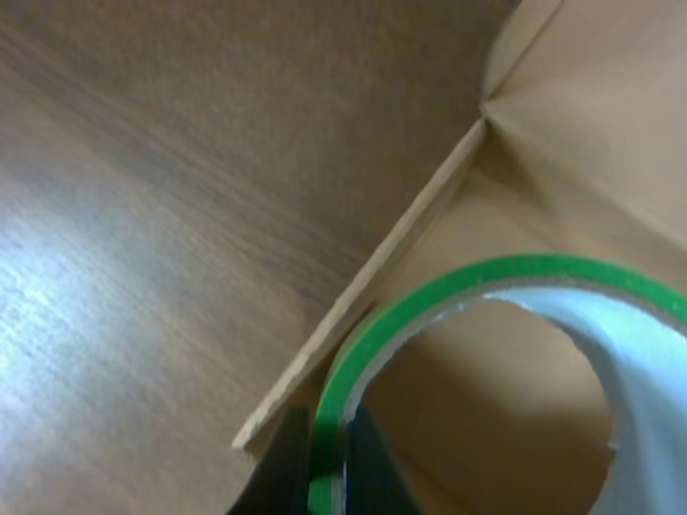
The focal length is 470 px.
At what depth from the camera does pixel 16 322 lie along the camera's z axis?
0.284m

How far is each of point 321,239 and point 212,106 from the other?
0.324ft

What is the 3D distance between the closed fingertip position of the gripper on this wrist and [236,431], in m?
0.186

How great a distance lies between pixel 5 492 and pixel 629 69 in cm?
39.2

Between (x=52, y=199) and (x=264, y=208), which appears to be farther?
(x=52, y=199)

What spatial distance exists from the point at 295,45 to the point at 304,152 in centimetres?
5.9

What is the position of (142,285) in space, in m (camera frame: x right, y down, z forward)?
(-0.118, 0.016, 0.269)

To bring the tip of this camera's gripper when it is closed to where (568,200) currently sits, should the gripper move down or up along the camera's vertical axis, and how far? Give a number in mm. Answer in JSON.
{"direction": "up", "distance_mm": 53}

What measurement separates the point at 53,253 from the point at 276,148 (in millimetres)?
155

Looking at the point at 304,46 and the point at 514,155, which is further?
the point at 304,46

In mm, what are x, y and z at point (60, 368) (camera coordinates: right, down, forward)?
(-174, 68, 279)

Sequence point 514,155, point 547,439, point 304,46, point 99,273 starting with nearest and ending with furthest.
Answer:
point 514,155 → point 547,439 → point 304,46 → point 99,273

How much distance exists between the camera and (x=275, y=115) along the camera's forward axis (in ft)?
0.834

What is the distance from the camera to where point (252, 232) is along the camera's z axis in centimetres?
25.7

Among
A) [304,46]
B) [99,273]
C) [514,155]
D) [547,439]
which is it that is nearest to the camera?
[514,155]

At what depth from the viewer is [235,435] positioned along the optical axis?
260 mm

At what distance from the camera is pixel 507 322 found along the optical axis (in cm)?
23.4

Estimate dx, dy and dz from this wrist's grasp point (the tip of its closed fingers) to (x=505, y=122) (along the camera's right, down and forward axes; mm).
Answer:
(51, -75, 44)

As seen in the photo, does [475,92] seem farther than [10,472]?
No

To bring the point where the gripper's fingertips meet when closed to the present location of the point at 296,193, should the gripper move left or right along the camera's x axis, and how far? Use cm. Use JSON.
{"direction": "left", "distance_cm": 2.3}

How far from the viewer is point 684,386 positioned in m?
0.104

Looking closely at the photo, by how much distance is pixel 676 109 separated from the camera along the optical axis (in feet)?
0.432

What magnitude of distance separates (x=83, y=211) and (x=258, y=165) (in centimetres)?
11.4

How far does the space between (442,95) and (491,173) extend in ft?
0.156

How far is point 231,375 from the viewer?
0.260 m

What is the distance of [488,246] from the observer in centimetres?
23.6

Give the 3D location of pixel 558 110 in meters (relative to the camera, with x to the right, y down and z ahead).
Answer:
(0.063, -0.043, 0.137)
